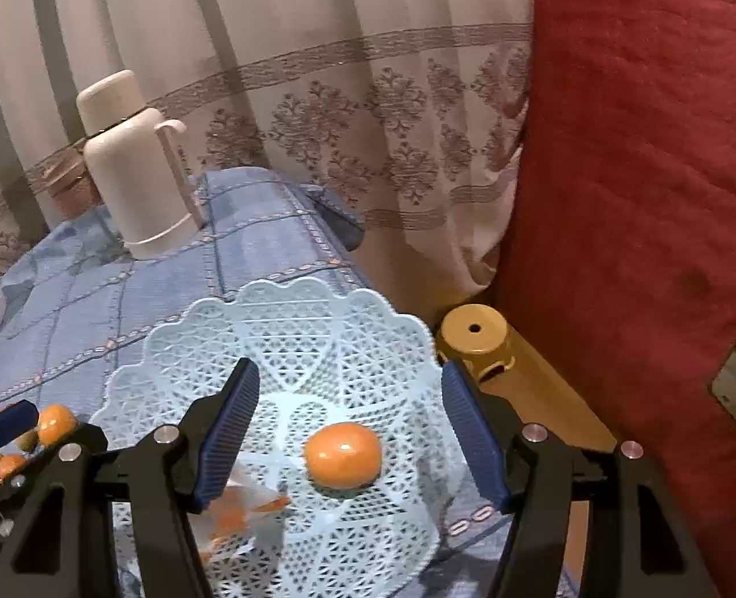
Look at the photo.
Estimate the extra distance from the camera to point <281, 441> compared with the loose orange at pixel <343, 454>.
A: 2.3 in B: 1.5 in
B
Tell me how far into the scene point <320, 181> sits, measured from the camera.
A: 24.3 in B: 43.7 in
A
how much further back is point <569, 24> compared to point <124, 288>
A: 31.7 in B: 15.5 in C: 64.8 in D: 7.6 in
D
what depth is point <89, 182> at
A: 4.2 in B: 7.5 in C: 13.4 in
C
